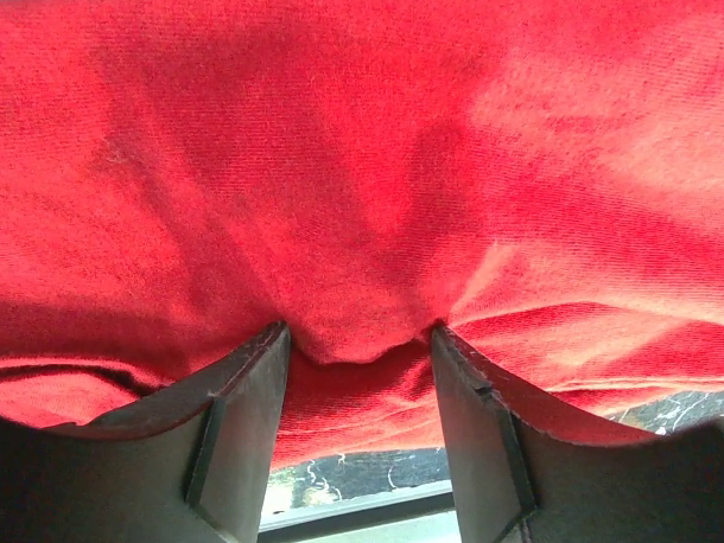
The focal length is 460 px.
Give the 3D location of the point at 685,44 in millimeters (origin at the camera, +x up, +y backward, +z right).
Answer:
(50, -101, 72)

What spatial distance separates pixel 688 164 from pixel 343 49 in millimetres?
97

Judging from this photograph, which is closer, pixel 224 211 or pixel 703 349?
pixel 224 211

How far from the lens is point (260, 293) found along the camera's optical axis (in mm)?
133

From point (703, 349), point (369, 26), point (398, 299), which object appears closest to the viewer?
point (369, 26)

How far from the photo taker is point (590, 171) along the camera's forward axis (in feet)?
0.397

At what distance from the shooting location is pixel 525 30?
9.6 centimetres

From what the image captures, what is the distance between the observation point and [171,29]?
0.087m

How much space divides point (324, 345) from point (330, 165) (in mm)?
61

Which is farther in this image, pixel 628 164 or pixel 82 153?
pixel 628 164

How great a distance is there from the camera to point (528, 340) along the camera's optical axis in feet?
0.528

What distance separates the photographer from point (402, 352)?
154 millimetres

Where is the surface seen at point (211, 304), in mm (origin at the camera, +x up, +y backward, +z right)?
(-9, -133, -43)

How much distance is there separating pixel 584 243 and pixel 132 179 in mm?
120

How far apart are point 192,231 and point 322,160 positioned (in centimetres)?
3.8

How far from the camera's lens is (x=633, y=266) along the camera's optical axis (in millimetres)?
137

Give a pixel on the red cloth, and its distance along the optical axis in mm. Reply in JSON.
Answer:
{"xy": [362, 163], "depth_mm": 112}

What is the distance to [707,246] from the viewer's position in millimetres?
138
